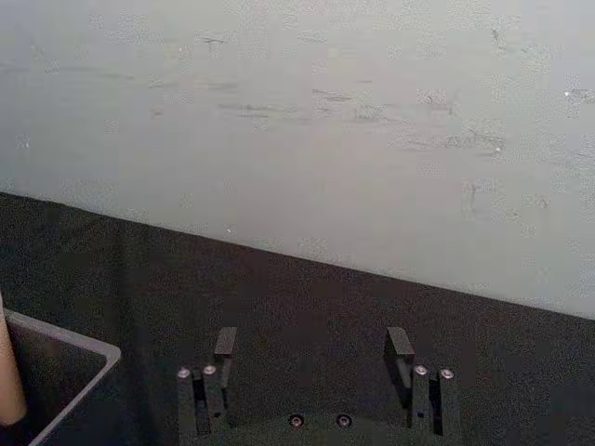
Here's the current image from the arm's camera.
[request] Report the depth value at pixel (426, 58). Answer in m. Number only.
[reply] 0.310
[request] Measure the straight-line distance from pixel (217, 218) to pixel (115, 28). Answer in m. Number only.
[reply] 0.228
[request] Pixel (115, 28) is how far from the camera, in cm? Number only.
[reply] 37.7
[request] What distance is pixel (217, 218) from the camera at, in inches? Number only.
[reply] 17.5
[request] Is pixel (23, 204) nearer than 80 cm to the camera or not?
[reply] yep
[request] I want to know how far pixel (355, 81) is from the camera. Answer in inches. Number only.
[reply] 13.1
